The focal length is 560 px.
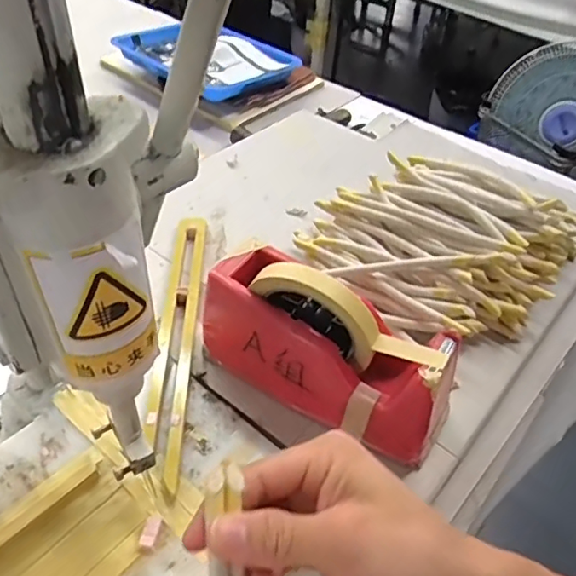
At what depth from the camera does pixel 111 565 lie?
363 millimetres

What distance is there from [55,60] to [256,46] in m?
0.83

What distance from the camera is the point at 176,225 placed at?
606mm

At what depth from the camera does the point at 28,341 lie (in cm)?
26.3

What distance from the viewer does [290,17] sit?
83.76 inches

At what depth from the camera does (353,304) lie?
38.2 centimetres

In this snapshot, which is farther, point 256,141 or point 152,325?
point 256,141

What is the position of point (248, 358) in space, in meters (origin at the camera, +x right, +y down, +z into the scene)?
(-0.032, 0.057, 0.450)

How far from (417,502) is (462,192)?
37.1 centimetres

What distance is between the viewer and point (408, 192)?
0.58m

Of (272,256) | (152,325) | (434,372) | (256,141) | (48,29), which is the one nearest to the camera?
(48,29)

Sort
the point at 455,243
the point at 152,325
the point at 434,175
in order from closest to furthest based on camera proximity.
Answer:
the point at 152,325
the point at 455,243
the point at 434,175

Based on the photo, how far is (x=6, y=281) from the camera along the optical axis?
0.24 m

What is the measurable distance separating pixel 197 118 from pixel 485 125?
110.2cm

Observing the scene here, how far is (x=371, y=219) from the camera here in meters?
0.57

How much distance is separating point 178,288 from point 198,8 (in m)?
0.32

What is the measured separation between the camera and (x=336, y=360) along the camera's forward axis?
40.1cm

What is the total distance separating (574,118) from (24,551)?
169.2cm

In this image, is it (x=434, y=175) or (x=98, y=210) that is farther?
(x=434, y=175)

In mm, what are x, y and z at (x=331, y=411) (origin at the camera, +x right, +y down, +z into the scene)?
(33, 94, 425)

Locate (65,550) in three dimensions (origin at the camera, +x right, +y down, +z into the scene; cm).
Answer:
(-14.6, 17.2, 36.7)

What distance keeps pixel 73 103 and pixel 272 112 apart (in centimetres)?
74.4

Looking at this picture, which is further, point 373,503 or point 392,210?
point 392,210
